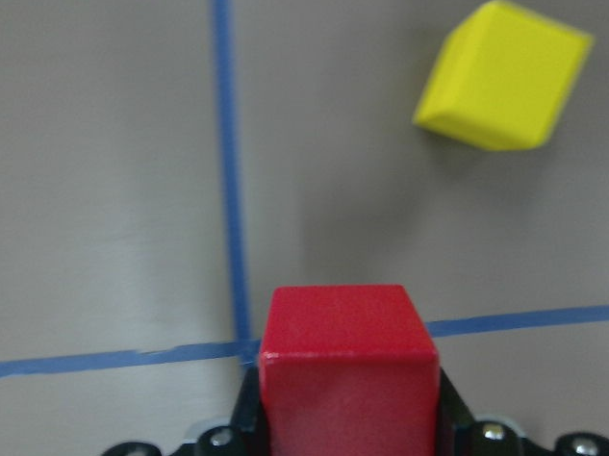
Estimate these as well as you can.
Prompt: Give an estimate of the distance between the point at x=557, y=240 and the point at x=335, y=389. (Unit: m) Reply in plain English.
Response: The point at x=335, y=389 lies at a distance from the point at x=557, y=240 of about 0.198m.

Prompt: What's the depth of the point at x=180, y=315 in this frame? (Unit: m) Reply in plain English.
Response: The point at x=180, y=315 appears at a camera distance of 0.263m.

Prompt: Could you estimate how far the point at x=321, y=171 is from the camera? (Unit: m) Reply in plain English.
Response: As far as I can tell, the point at x=321, y=171 is 0.252m from the camera.

Prompt: I'm trying to figure out how much farther back the point at x=479, y=370 is than the point at x=335, y=389. Any idea? (Unit: m) Reply in plain English.
Response: How much farther the point at x=479, y=370 is than the point at x=335, y=389 from the camera: 0.146m.

Prompt: depth of the point at x=478, y=304
(Unit: m) Reply in plain English.
Response: The point at x=478, y=304 is at a depth of 0.265m.

Prompt: Depth to the point at x=557, y=240, please. (Unit: m) Reply in plain English.
Response: The point at x=557, y=240 is at a depth of 0.260m.

Prompt: From the camera, how far is the point at x=297, y=110? (Unit: m) Reply in plain English.
Response: In camera coordinates, the point at x=297, y=110 has a depth of 0.247m.

